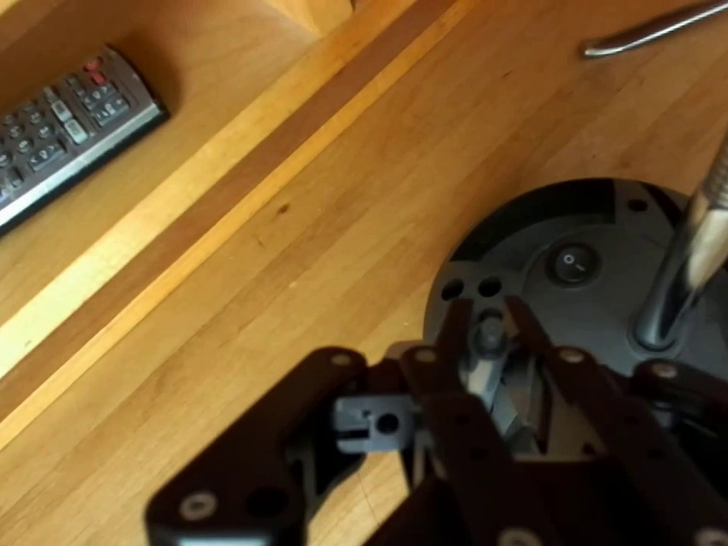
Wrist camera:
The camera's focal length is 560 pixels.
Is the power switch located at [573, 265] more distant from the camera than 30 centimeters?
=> No
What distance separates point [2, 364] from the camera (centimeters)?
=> 21 centimeters
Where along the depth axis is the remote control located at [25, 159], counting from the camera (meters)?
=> 0.21 meters
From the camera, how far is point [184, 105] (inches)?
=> 9 inches
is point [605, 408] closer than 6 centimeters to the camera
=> No
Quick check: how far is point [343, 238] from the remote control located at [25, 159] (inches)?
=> 8 inches
